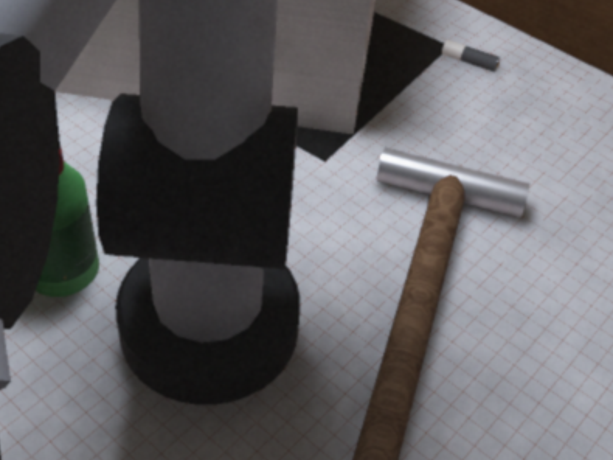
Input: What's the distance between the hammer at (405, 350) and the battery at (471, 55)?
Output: Around 0.334m
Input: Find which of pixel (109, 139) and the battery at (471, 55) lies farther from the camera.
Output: The battery at (471, 55)
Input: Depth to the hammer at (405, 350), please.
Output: Around 0.531m
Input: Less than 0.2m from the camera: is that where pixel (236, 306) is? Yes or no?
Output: No
